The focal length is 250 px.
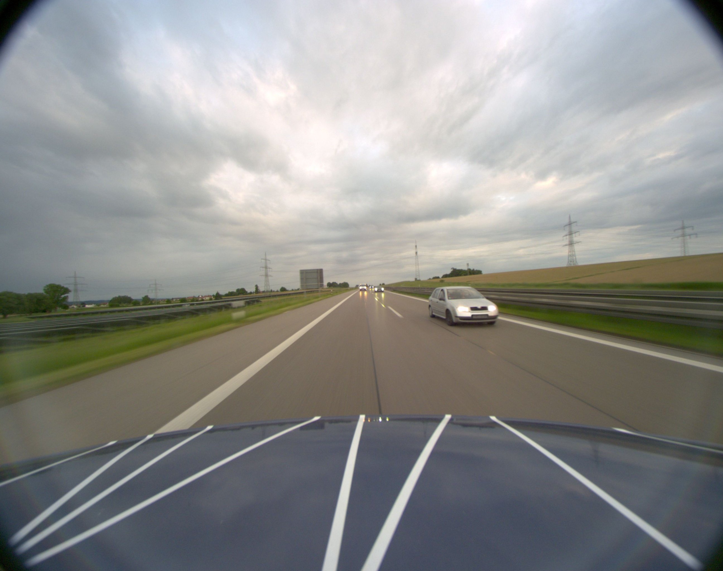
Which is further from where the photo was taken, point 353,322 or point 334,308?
point 334,308

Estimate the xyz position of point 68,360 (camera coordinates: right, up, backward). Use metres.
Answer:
(-7.08, -1.72, -6.10)

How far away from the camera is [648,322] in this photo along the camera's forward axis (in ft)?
22.0

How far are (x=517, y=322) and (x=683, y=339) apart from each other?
15.2 feet

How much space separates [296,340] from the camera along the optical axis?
7983mm

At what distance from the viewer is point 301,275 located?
4333 cm

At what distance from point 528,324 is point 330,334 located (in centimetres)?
763

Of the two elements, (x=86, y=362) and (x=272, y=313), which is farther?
(x=272, y=313)

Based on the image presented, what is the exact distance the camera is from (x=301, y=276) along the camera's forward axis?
142 ft

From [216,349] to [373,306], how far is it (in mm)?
14196

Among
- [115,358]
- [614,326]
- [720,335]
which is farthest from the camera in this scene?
[614,326]

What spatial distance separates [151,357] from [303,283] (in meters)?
37.3

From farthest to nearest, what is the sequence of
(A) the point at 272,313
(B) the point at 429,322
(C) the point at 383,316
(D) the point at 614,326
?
(A) the point at 272,313, (C) the point at 383,316, (B) the point at 429,322, (D) the point at 614,326

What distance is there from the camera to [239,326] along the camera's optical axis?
36.1 feet

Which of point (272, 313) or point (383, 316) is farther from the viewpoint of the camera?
point (272, 313)

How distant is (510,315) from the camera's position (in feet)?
39.2

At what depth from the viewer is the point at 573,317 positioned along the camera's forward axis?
9.74m

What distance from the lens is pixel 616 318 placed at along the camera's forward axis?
7.52m

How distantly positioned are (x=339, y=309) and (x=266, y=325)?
7102mm

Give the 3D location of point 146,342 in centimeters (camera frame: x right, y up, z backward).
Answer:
(-719, -180, -842)

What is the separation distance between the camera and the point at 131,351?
305 inches

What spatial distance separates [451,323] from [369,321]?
11.7ft

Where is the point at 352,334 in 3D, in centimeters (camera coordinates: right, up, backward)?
(-35, -158, -871)
